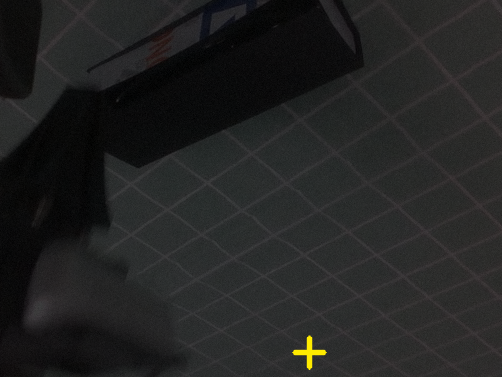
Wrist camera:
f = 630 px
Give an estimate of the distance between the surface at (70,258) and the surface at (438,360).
around 532 mm
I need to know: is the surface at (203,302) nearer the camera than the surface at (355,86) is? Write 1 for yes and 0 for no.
0
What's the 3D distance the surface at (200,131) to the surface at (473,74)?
around 179 mm
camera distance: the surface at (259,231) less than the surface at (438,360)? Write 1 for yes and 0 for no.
1
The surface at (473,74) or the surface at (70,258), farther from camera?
the surface at (473,74)
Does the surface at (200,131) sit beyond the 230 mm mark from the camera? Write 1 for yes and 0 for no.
1
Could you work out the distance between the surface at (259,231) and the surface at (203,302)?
around 118 mm
